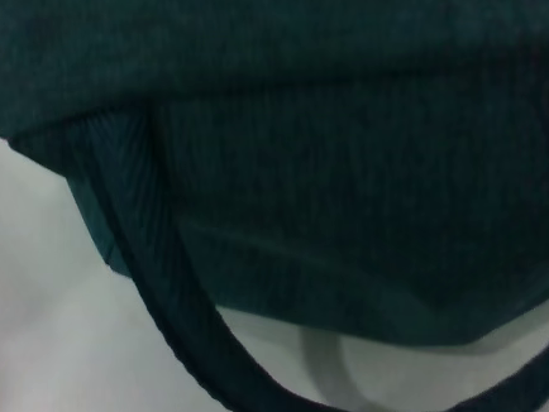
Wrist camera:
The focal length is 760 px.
Q: Give a pixel on the blue bag, and its distance along the optical axis in centimetres. Return JSON.
A: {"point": [352, 157], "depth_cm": 16.5}
Q: Do you think the surface at (118, 34) or the surface at (23, 310) is closer to the camera? Return JSON.
A: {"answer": "surface at (118, 34)"}
Q: Estimate the camera's range to the surface at (539, 221). Report lengths in centimetres. Return JSON.
A: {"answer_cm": 17.0}
